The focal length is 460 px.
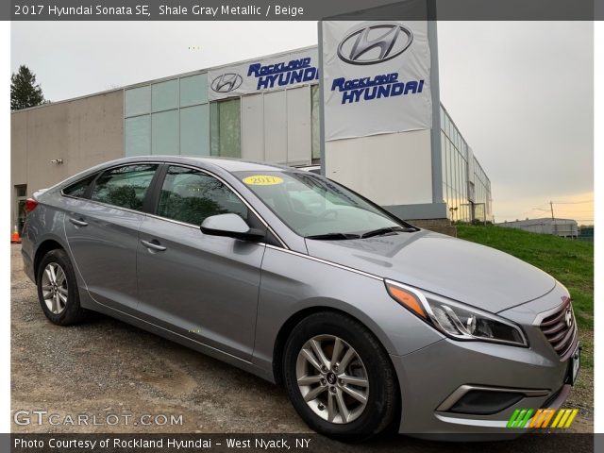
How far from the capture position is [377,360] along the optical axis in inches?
91.7

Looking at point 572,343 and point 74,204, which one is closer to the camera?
point 572,343

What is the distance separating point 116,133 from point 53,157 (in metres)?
4.97

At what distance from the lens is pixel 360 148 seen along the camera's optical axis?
998 cm

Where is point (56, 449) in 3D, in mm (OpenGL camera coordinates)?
(-1347, -1223, -2496)

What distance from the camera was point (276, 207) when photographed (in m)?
3.15

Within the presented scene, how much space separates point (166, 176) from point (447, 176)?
13.4 meters

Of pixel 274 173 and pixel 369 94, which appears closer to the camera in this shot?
pixel 274 173

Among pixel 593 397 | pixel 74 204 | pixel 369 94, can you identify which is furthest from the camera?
pixel 369 94

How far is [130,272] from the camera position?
3.57 meters

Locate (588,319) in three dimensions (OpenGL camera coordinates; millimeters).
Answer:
(3417, -1109, -5434)

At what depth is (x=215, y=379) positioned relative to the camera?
11.0ft

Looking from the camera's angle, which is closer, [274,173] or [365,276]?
[365,276]

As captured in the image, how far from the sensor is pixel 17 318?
4602 millimetres

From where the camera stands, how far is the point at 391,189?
9.70m

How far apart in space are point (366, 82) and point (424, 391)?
8.45 metres

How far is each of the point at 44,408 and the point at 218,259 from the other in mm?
1437

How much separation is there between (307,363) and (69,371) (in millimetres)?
1966

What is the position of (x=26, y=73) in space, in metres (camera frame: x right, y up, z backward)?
(-33.34, 18.58, -55.19)

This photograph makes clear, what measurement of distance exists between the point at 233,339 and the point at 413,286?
125cm

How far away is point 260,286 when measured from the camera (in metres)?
2.82

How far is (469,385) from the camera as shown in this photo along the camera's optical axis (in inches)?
86.6

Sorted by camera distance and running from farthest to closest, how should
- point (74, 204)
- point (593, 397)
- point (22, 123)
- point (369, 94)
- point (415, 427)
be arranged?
1. point (22, 123)
2. point (369, 94)
3. point (74, 204)
4. point (593, 397)
5. point (415, 427)
